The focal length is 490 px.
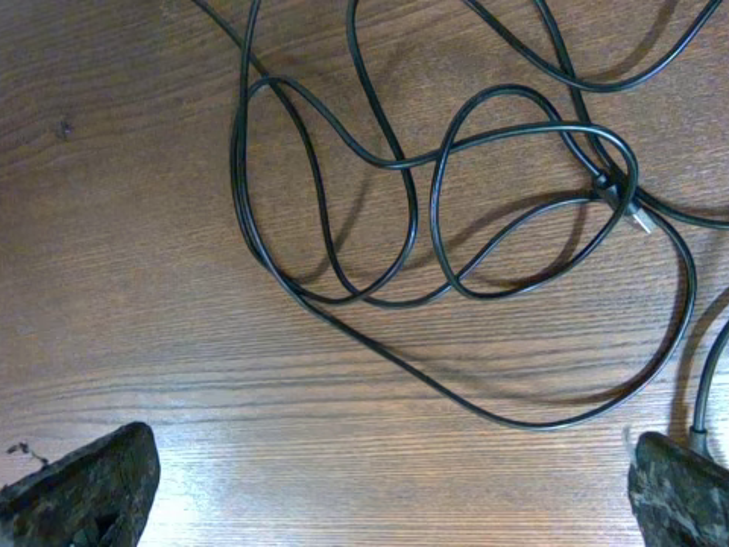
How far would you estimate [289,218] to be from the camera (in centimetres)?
25.4

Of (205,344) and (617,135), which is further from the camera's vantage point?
(205,344)

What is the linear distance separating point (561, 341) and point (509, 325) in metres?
0.024

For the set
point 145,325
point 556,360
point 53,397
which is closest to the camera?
point 556,360

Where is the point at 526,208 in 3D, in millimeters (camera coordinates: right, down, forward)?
(72, -29, 215)

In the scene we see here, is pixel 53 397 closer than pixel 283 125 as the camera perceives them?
No

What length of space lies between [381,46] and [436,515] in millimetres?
237

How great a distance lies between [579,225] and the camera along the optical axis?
0.209 m

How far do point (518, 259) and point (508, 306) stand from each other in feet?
0.075

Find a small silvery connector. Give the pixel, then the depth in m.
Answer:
(644,221), 0.198 m

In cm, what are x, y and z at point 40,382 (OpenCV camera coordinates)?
(-21.3, 7.2, 33.7)

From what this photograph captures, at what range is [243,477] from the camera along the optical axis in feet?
0.973

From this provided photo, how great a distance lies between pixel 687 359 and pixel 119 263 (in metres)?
0.301

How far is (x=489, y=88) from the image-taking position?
0.210 m

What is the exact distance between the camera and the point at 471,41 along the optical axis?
21.0 cm

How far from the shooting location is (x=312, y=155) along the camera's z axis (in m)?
0.243

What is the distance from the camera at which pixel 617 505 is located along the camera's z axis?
226mm

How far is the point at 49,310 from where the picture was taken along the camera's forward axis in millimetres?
322
